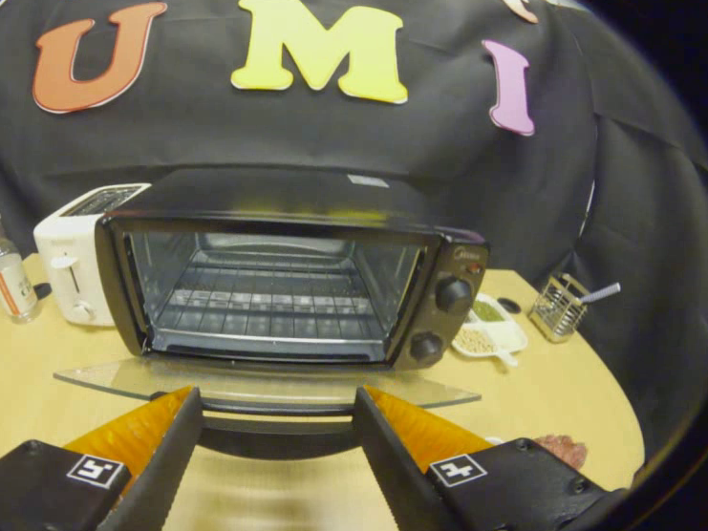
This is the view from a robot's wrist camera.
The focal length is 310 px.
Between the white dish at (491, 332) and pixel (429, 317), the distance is 21.1 centimetres.
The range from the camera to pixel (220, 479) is 18.3 centimetres.
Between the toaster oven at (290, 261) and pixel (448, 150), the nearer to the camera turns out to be the toaster oven at (290, 261).
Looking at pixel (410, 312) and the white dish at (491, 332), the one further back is the white dish at (491, 332).
